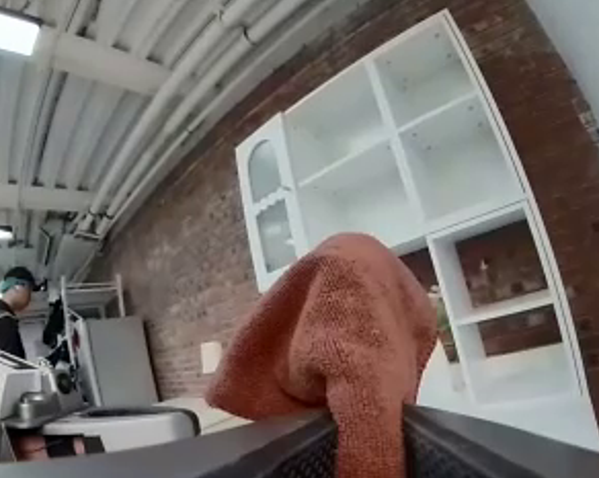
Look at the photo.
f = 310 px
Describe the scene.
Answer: A gripper holds up a rust-red cloth in a tilted view of a room with brick walls and exposed ceiling pipes. Behind it is a white shelving unit with open compartments and a small arched door. At the left edge, a person in a dark cap stands near some equipment.
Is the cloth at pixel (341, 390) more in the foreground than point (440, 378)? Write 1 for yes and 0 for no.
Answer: 1
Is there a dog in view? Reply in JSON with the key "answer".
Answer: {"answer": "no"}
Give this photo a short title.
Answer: Gripper at work in a workshop
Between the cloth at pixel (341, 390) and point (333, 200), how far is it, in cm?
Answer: It's about 119.5 centimeters.
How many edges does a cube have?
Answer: A cube has 12 edges.
